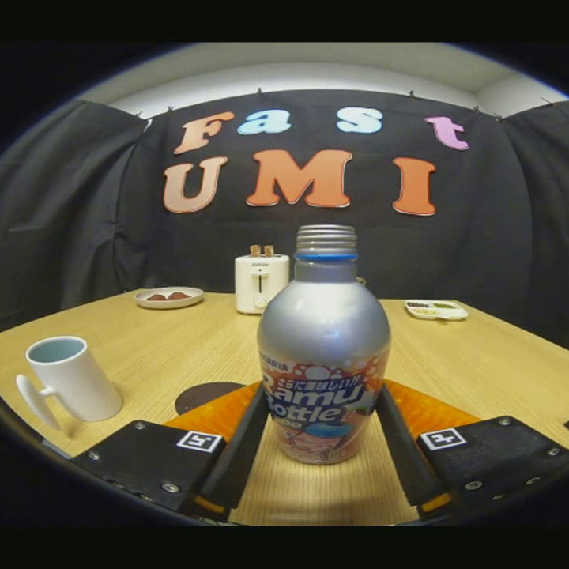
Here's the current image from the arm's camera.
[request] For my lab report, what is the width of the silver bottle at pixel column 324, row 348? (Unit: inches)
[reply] Looks like 2.5 in.
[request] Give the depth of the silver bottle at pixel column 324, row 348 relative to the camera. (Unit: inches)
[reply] About 4.1 in from the camera.
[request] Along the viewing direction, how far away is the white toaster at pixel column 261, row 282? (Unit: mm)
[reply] About 623 mm.
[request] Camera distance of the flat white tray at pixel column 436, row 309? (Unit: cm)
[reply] It's about 62.4 cm away.
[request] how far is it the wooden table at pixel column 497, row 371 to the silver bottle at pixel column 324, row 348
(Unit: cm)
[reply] Estimated: 35.5 cm.
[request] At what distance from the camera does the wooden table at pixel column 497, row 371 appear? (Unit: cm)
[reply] 29.4 cm, roughly.
